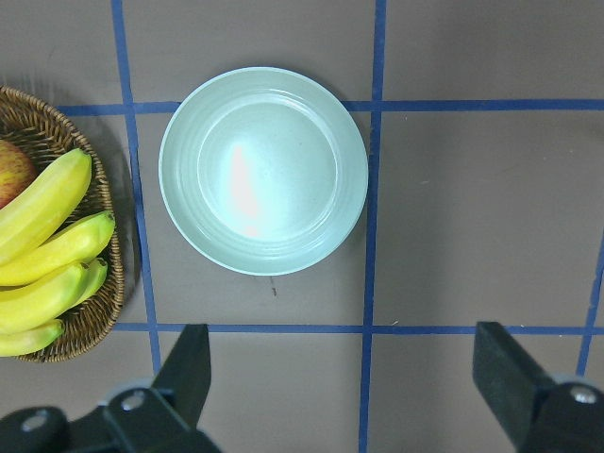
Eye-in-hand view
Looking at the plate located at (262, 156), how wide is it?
Around 0.197 metres.
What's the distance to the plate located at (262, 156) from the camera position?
Around 0.431 metres.
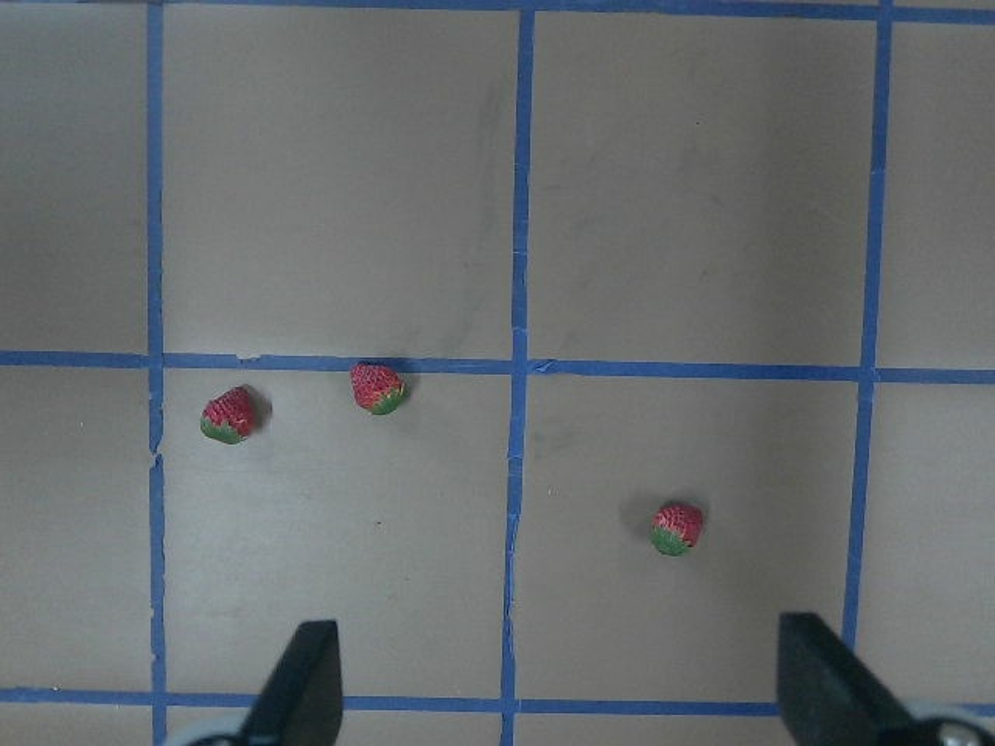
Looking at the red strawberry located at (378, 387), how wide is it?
Around 0.033 metres.
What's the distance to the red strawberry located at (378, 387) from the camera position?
Around 0.459 metres.
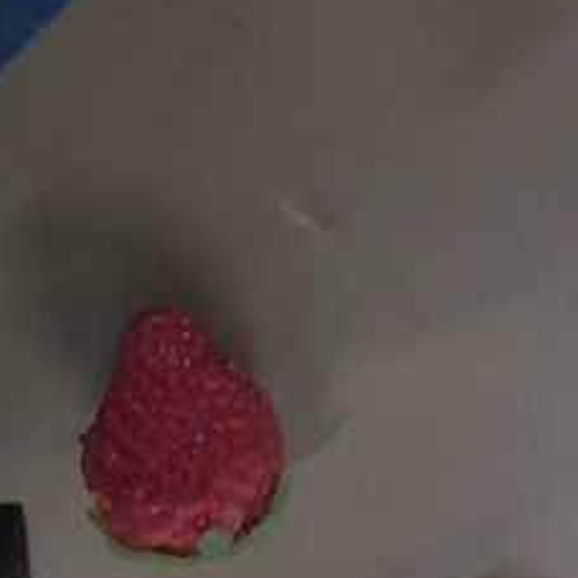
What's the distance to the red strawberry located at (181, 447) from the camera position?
Around 0.169 metres.
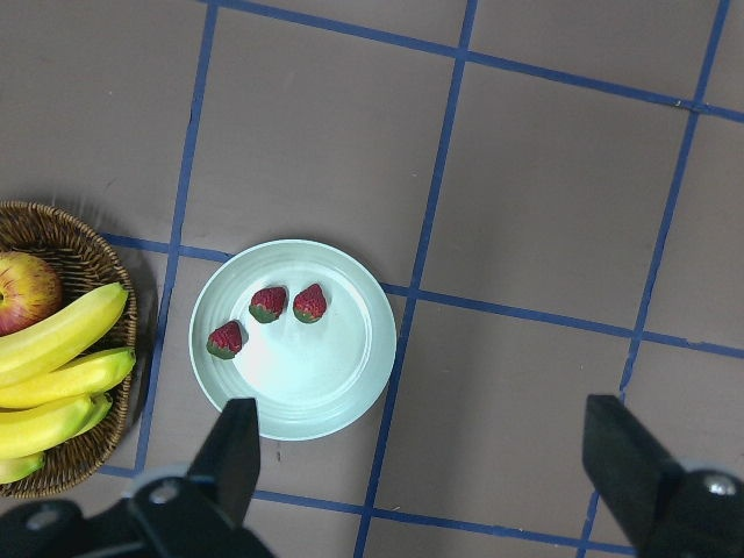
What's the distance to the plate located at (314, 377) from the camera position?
Around 0.548 metres.
